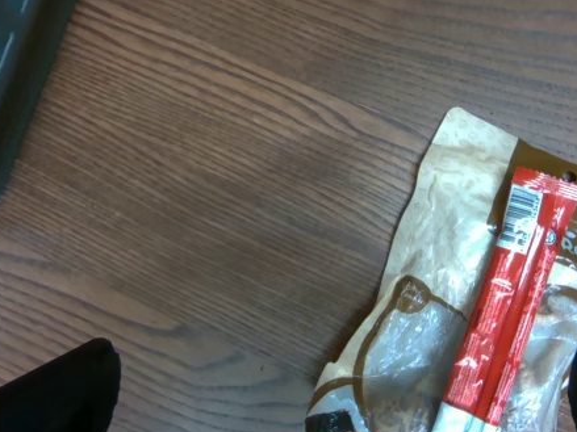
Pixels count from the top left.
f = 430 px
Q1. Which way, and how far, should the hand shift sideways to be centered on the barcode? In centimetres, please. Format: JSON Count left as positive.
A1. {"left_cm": -9.4}

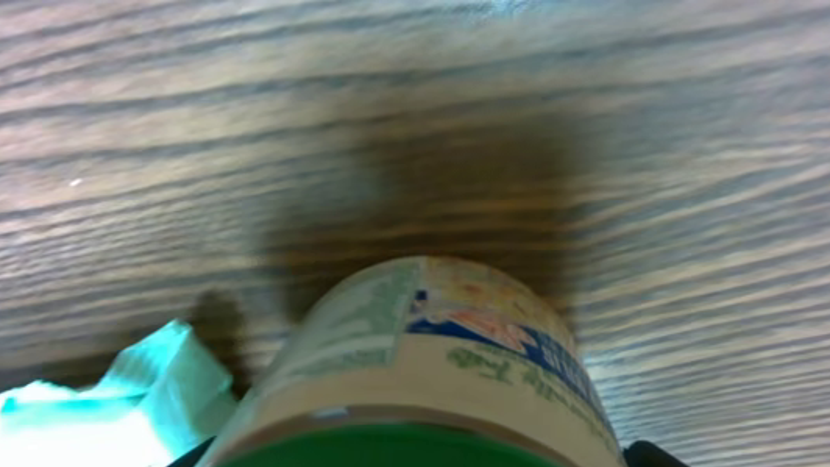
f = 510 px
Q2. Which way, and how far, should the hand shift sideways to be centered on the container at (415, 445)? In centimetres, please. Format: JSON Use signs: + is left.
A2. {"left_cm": 0.2}

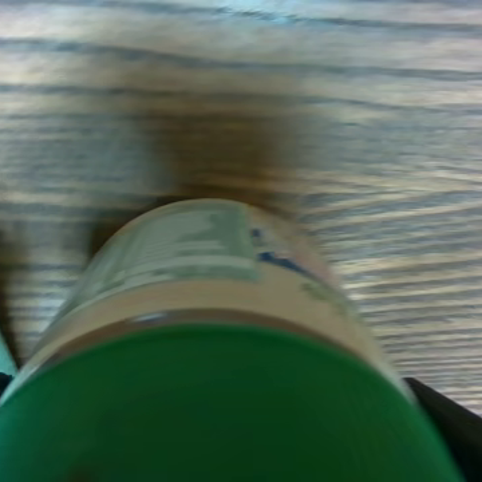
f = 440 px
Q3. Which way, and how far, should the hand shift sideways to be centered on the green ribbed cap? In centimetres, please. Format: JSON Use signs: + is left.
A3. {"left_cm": 0.1}

